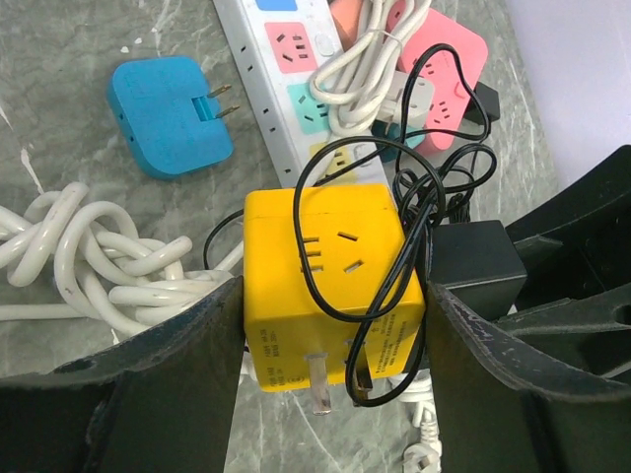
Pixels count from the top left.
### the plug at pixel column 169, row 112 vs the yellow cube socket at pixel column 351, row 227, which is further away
plug

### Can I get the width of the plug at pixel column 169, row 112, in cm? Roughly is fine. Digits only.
6

